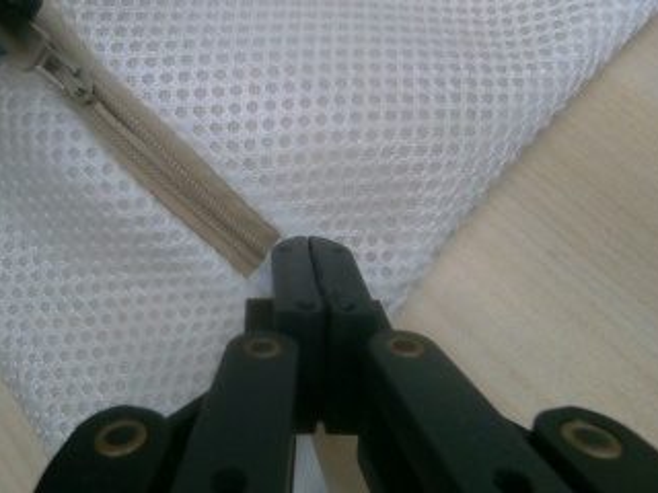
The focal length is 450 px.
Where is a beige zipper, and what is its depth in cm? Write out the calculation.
Position in the image: (204, 200)
Endpoints: (19, 24), (258, 262)
Apparent size = √((258 - 19)² + (262 - 24)²) = 337 px
Real size ≈ 6.9 cm
Depth = focal length · real size / apparent size = 450 · 6.9 / 337 = 9.2 cm
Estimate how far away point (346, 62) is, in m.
0.12
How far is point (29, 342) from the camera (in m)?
0.11
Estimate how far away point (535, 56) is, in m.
0.12
